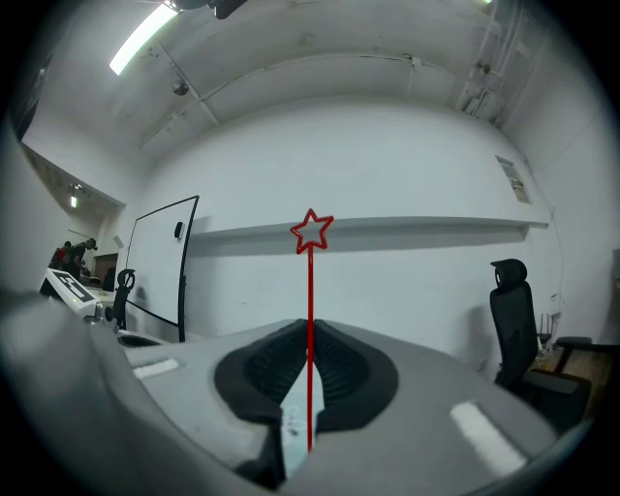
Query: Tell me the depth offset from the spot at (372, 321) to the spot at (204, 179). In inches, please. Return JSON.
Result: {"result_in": 13.2}
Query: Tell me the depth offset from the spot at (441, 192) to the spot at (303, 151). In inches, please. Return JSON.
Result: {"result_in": 9.5}
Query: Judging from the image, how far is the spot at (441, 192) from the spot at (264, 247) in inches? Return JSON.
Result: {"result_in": 50.0}
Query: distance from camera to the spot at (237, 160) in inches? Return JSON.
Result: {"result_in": 43.2}
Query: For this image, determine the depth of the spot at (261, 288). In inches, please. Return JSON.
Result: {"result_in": 36.9}
